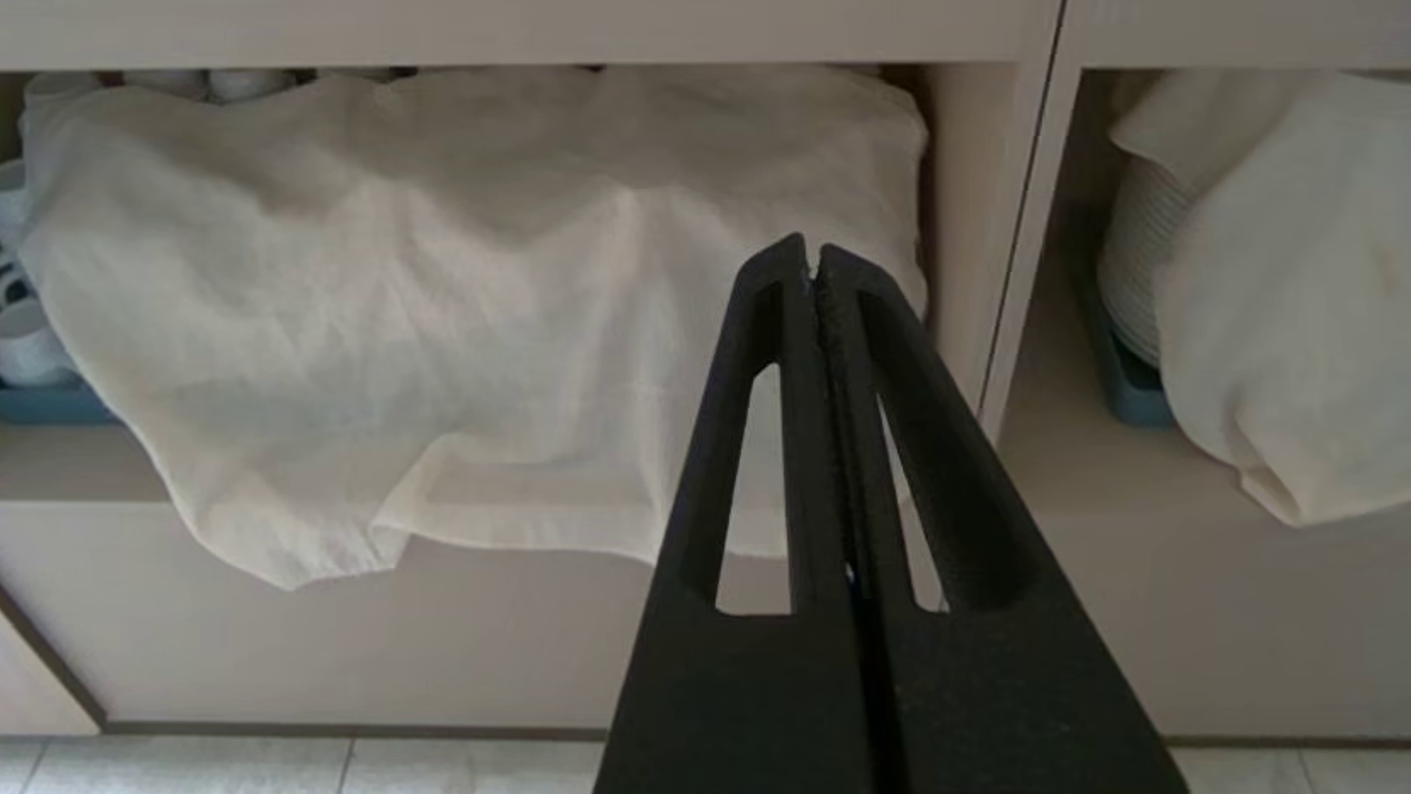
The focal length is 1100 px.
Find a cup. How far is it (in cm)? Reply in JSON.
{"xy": [31, 361], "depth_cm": 89.0}
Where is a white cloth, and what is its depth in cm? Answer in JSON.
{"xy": [386, 276], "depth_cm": 81.3}
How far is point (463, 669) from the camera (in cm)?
101.5
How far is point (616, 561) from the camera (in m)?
0.892
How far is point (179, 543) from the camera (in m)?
0.887
